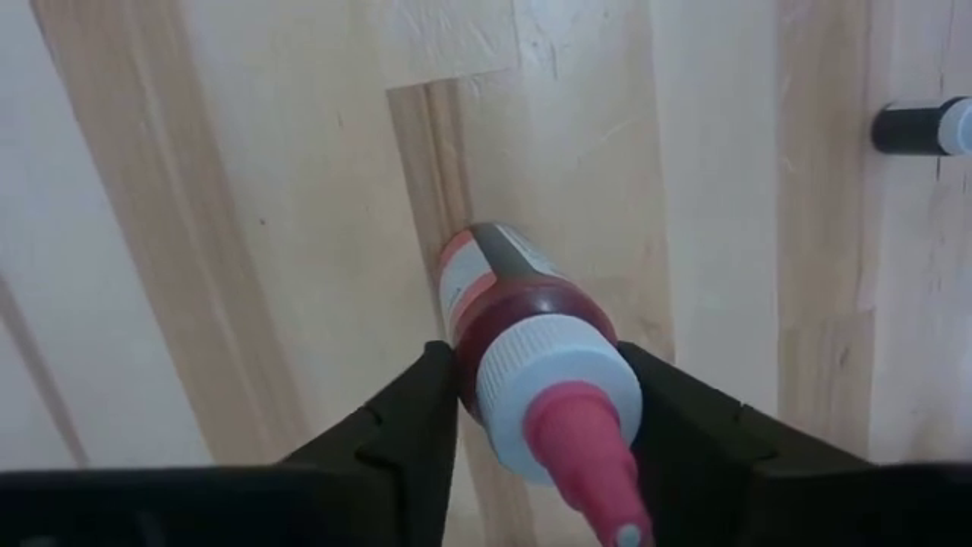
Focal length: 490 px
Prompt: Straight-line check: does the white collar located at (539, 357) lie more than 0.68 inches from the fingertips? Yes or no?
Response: Yes.

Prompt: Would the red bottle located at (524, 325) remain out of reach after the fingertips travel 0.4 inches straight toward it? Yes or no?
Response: Yes.

